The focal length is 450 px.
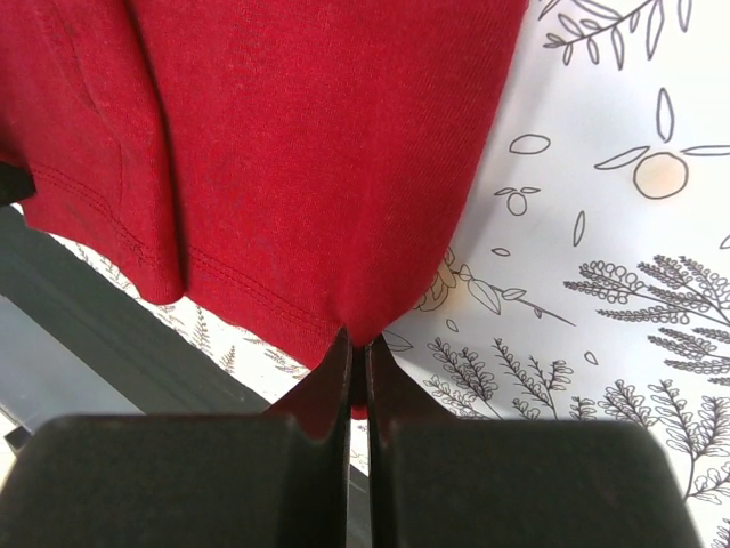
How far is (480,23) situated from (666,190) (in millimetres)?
48

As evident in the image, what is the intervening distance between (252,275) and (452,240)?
0.076 meters

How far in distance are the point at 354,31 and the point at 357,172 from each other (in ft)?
0.108

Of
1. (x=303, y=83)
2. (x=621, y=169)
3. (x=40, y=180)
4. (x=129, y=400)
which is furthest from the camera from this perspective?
(x=129, y=400)

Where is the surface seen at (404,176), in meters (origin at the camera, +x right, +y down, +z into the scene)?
(0.009, -0.024, 0.104)

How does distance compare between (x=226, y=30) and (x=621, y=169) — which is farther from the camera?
(x=226, y=30)

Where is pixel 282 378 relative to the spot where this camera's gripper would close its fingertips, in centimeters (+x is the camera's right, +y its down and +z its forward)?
(-3.5, 2.4, 4.8)

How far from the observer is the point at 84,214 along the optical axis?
19.8cm

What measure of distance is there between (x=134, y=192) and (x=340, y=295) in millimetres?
87

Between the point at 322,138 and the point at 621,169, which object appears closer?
the point at 621,169

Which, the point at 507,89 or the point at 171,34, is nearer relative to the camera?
the point at 507,89

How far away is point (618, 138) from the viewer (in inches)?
3.41

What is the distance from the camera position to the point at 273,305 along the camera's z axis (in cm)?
16.1

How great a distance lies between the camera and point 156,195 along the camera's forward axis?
155mm

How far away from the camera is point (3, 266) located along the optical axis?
1.045ft

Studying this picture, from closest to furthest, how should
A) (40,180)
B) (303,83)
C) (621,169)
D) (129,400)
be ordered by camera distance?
(621,169) < (303,83) < (40,180) < (129,400)

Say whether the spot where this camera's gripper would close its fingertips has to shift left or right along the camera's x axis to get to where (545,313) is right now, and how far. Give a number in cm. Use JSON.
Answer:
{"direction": "right", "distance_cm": 4.8}

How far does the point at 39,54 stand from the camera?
162 millimetres

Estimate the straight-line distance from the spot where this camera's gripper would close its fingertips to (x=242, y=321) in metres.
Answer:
0.055

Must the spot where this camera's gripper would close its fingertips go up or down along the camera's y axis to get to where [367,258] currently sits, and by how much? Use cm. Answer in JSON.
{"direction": "up", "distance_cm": 2.4}

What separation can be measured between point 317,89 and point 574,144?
6.2 centimetres

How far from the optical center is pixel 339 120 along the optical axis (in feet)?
0.371

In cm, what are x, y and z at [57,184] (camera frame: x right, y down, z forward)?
(-13.8, -4.2, 19.9)

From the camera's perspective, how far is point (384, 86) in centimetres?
10.0

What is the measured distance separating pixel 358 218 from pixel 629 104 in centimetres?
6.8

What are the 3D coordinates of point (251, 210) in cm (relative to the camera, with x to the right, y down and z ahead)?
(-3.7, -2.2, 14.4)

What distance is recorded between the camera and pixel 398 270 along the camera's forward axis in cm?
11.6
